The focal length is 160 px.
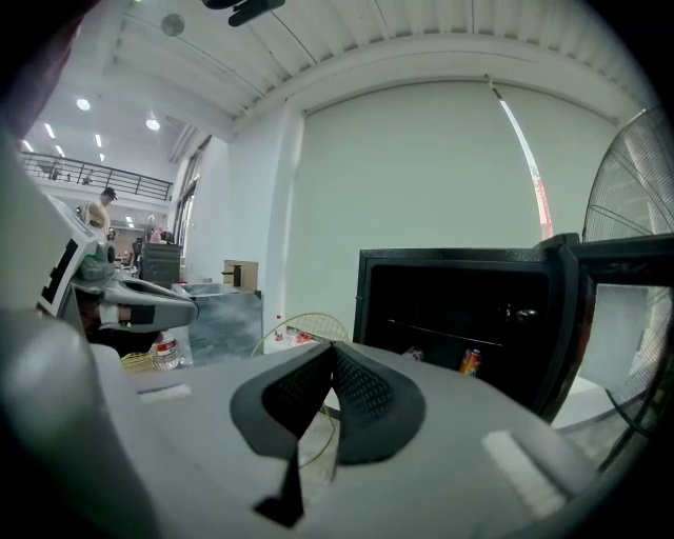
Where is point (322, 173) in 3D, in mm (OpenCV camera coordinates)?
(-97, -750, 1183)

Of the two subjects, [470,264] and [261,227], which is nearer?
[470,264]

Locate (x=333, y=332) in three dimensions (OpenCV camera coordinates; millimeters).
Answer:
(-10, 476, 1078)

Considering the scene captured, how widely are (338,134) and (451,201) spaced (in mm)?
1056

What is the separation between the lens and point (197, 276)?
181.0 centimetres

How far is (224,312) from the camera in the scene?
879 mm

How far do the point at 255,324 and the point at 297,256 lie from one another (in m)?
0.623

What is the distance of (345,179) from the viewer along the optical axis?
3.550 ft

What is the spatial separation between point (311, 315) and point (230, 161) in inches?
83.09

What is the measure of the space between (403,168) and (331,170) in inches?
21.89

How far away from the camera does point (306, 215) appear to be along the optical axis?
1239mm

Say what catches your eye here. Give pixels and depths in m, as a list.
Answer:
- orange drink container (471,361): 0.322 m

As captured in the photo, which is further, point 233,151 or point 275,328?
point 233,151

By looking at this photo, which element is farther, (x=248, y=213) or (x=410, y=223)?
(x=248, y=213)

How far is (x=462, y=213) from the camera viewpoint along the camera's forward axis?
0.720 metres

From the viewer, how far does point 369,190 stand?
0.994 m

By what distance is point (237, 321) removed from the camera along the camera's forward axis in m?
0.950

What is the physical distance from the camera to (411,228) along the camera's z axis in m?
0.863
